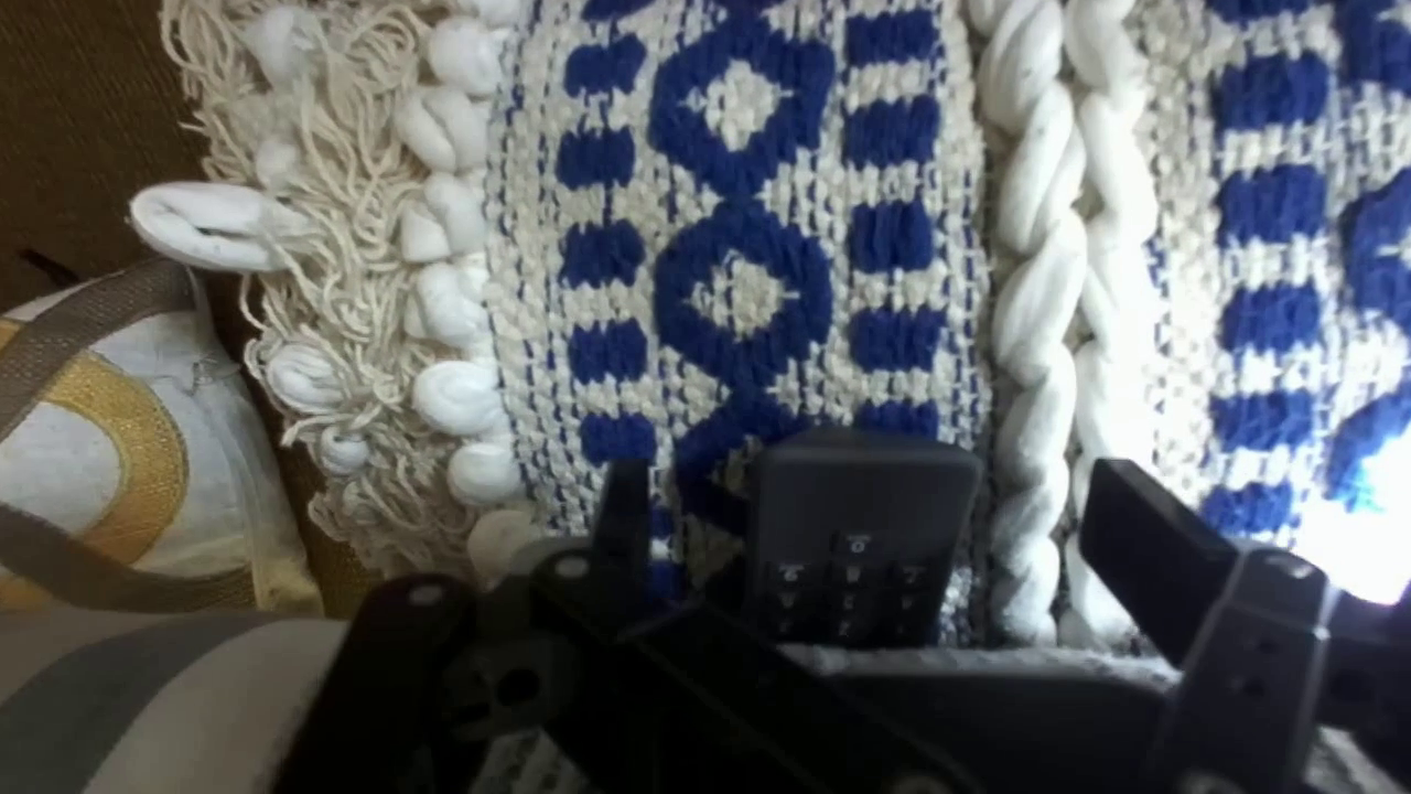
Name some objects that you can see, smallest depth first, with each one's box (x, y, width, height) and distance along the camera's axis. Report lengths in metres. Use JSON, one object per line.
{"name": "gray and white striped pillow", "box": [0, 609, 345, 185], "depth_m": 0.133}
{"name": "black remote control", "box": [743, 428, 238, 219], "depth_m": 0.168}
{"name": "blue and white woven pillow", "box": [150, 0, 1261, 644], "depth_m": 0.184}
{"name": "white and gold patterned pillow", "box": [0, 261, 321, 352], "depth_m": 0.308}

